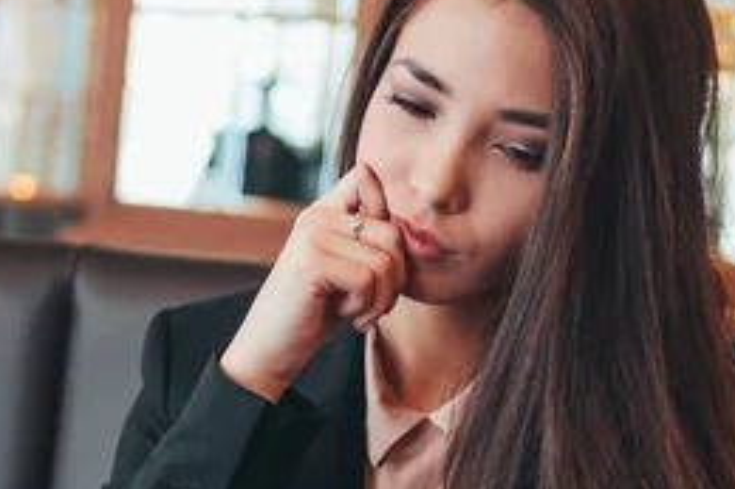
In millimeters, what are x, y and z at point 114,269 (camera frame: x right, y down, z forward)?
(-235, 24, 2069)

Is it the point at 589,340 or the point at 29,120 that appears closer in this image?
the point at 589,340

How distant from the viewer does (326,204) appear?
1454 millimetres

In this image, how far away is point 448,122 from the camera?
141 cm

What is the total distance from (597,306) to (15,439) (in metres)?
0.80

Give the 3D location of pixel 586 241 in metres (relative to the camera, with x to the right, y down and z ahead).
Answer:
(0.14, 0.00, 1.42)

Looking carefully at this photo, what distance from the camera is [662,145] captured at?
4.73 ft

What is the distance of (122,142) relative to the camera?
5.53 m

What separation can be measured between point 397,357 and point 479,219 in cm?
21

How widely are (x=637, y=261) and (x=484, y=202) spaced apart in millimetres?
112

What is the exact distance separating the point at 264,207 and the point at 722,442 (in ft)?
14.2

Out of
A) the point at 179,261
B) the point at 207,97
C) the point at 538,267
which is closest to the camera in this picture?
the point at 538,267

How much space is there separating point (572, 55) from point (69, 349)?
0.81 metres

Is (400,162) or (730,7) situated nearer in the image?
(400,162)

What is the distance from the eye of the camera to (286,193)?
6070 mm

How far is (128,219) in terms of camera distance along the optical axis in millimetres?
5417

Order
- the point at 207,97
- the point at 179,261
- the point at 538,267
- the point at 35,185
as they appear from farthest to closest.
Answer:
the point at 35,185 > the point at 207,97 > the point at 179,261 > the point at 538,267

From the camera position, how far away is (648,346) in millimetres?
1422

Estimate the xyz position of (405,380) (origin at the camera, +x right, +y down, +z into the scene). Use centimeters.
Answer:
(3, 10, 159)

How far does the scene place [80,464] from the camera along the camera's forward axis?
2.05 m

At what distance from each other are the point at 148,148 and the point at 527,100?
446 cm

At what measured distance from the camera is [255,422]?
1401mm

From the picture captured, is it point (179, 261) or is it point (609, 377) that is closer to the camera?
point (609, 377)
